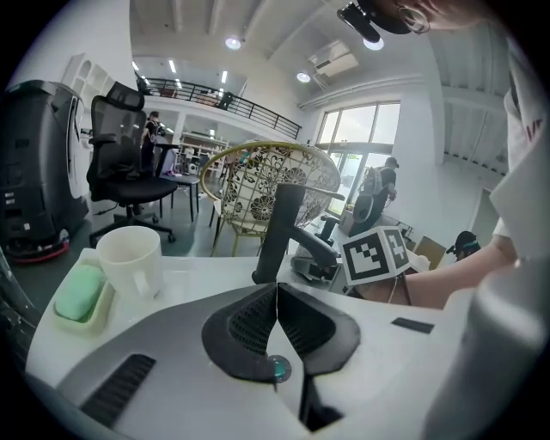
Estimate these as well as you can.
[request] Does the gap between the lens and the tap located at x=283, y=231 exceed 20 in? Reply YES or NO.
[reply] NO.
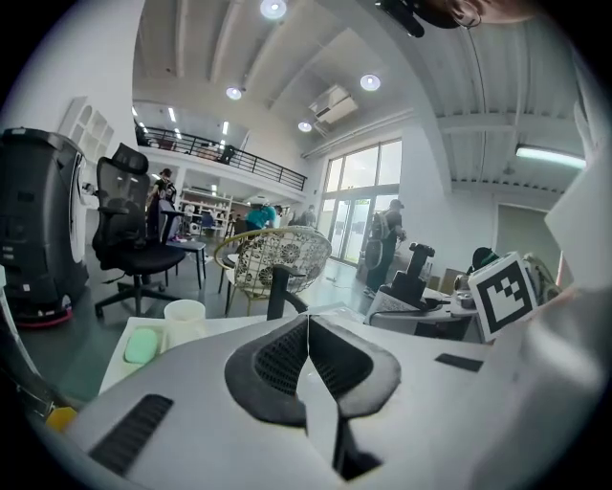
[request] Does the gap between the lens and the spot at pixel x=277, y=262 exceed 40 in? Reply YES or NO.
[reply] NO.
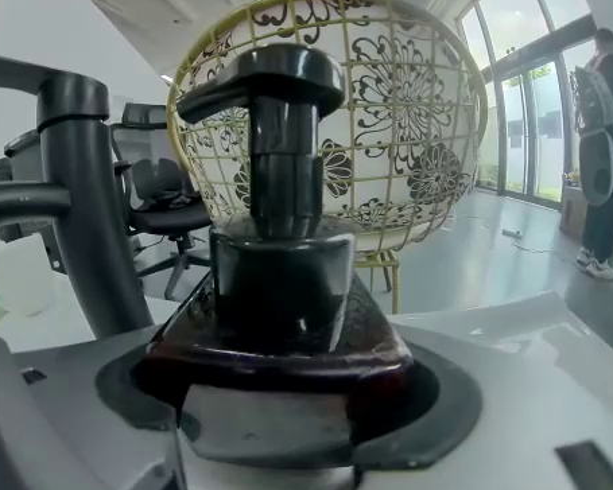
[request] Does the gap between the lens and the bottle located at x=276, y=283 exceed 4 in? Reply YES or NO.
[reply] NO.
